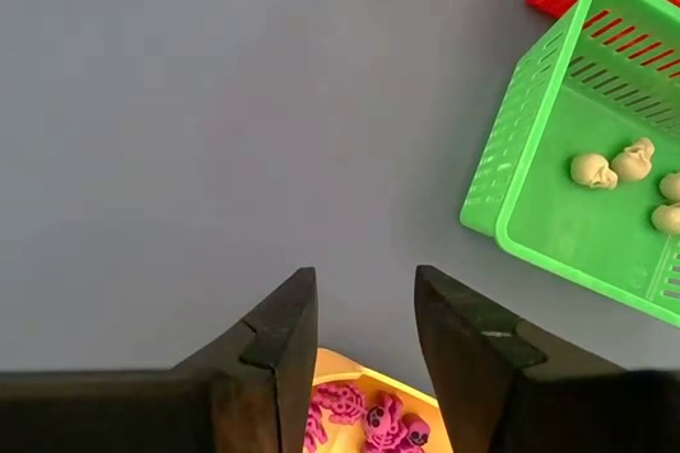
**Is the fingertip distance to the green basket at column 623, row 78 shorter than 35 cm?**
Yep.

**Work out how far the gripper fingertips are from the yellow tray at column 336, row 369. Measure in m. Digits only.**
0.055

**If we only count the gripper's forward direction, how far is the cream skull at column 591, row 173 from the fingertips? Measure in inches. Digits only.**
4.0

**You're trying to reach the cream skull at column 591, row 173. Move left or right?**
right

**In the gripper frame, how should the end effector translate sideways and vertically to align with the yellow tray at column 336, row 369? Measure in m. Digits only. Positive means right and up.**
-0.006, -0.047

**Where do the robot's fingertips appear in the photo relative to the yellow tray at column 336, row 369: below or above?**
Above.

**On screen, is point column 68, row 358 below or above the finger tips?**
Below.

